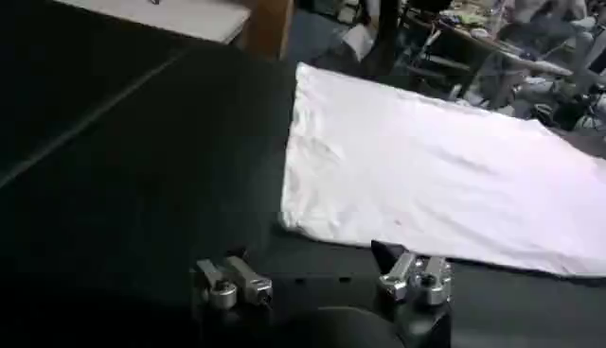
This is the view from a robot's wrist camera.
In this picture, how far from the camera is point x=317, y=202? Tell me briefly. Close to 13.0 in.
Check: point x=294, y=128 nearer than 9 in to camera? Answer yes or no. No.
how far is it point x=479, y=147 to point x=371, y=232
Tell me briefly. About 12.8 in, straight-line.
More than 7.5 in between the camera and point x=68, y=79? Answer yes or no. Yes.
